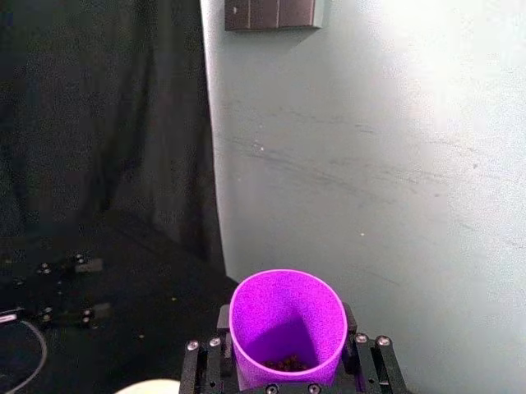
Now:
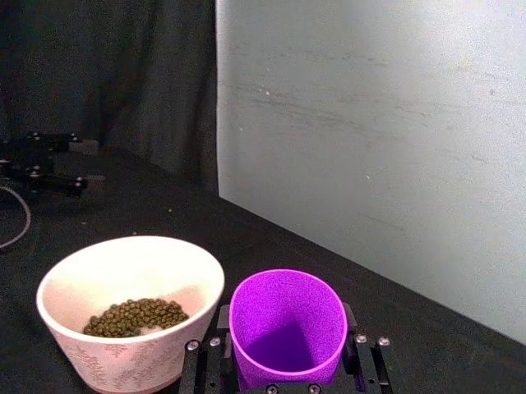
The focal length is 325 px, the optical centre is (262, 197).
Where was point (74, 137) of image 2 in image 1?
[80, 259]
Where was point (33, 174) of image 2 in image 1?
[45, 317]
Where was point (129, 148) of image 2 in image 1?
[132, 208]
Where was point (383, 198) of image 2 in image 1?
[378, 254]
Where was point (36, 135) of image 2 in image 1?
[46, 267]
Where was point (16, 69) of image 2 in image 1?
[22, 155]
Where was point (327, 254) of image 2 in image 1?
hidden
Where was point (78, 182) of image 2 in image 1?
[86, 317]
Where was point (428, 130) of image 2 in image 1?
[417, 195]
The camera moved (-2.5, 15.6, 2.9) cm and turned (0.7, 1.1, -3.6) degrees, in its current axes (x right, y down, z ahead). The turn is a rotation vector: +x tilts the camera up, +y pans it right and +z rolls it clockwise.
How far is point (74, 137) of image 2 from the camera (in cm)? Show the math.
In image 1: (80, 259)
Lens distortion: small
Corrected for the turn = (80, 259) rotated by (-0.7, -1.1, 3.6) degrees = (68, 252)
Shift in y = 252 - 137 = 115 px
Pixels from centre = 252 - 197 = 55 px
Depth = (focal length * move down - pixels from centre * move ahead) / shift = (325 * 15.6 - 55 * 2.9) / 115 = (5070 - 159.5) / 115 = 4910.5 / 115 = 42.7 cm
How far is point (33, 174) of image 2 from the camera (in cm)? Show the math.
In image 1: (45, 317)
Lens distortion: small
Corrected for the turn = (45, 317) rotated by (-0.7, -1.1, 3.6) degrees = (27, 309)
Shift in y = 309 - 174 = 135 px
Pixels from centre = 309 - 197 = 112 px
Depth = (focal length * move down - pixels from centre * move ahead) / shift = (325 * 15.6 - 112 * 2.9) / 135 = (5070 - 324.8) / 135 = 4745.2 / 135 = 35.1 cm
